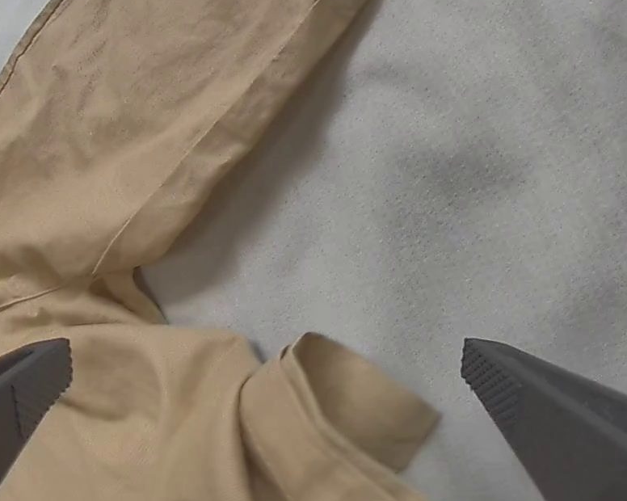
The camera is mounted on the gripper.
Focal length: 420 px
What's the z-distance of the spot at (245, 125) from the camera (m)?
0.149
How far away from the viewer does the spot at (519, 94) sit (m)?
0.124
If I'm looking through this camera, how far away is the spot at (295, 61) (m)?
0.144
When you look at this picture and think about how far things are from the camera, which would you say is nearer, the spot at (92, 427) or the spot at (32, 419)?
spot at (32, 419)
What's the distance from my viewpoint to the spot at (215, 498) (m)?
0.135
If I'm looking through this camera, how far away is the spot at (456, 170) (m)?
0.134
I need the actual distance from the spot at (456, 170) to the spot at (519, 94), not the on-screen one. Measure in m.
0.033
